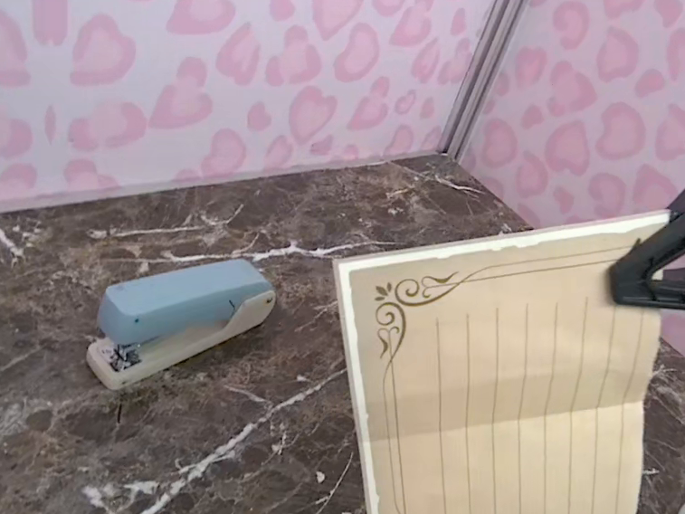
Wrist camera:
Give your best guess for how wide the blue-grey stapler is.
70mm
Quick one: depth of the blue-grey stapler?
445mm
